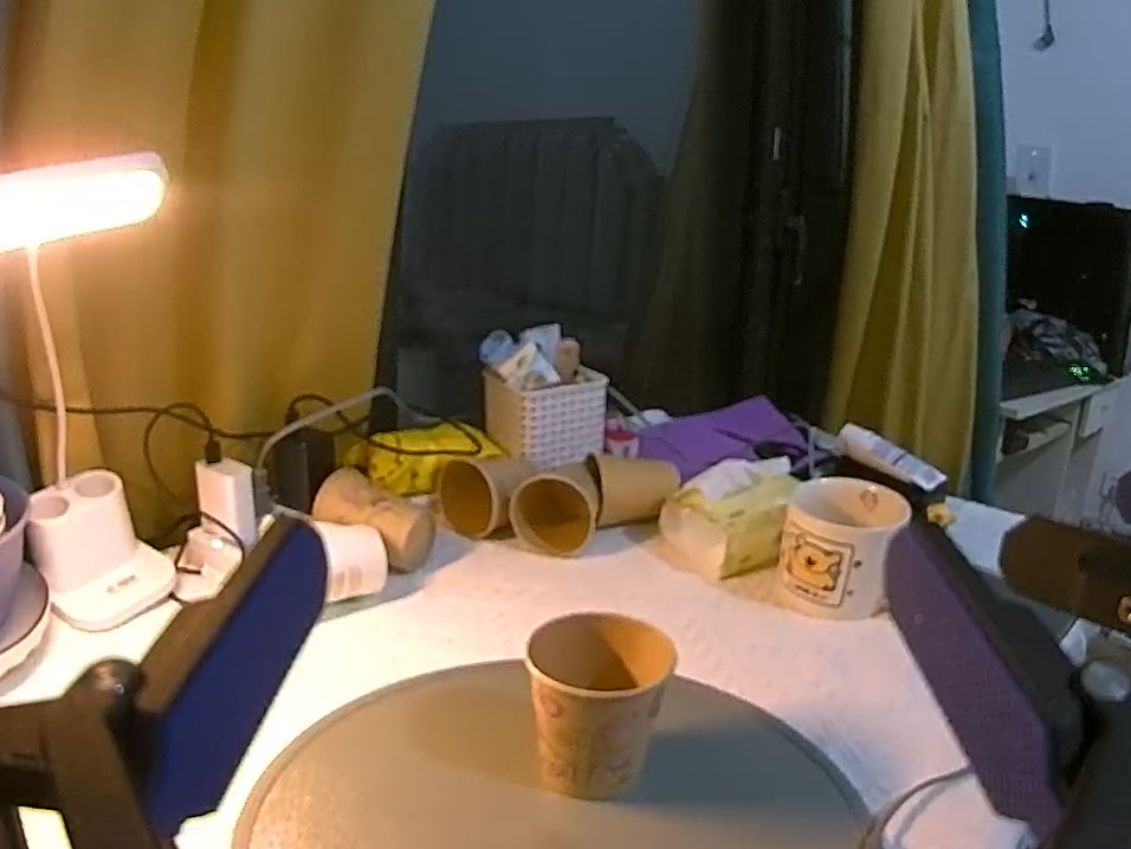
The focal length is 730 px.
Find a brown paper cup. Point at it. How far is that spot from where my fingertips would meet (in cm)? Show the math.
Where the fingertips would meet: at (598, 521), depth ≈ 13.1 cm
Brown paper cup: at (555, 507), depth ≈ 62.0 cm
Ahead = object depth − fingertip depth = 62.0 − 13.1 = 48.9 cm
Right of the fingertips ≈ -3.8 cm
Down from the fingertips ≈ 11.8 cm
Distance = √(ahead² + right² + down²) = √(48.9² + (-3.8)² + 11.8²) = 50.4 cm
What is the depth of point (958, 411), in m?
1.237
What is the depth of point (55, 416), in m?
0.409
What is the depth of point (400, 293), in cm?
81.1
